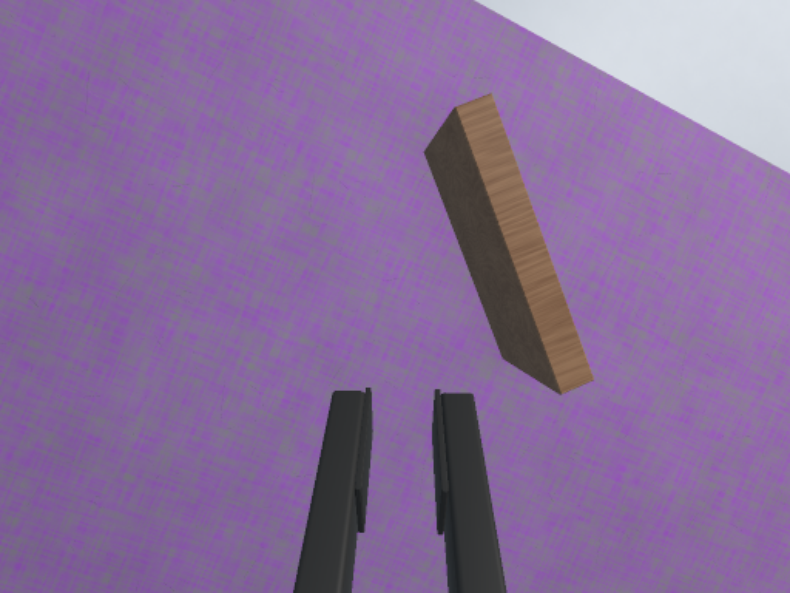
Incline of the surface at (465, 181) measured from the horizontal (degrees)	90°
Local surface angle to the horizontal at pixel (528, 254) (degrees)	0°
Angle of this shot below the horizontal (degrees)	83°
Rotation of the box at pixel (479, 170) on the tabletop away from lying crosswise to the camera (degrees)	68°
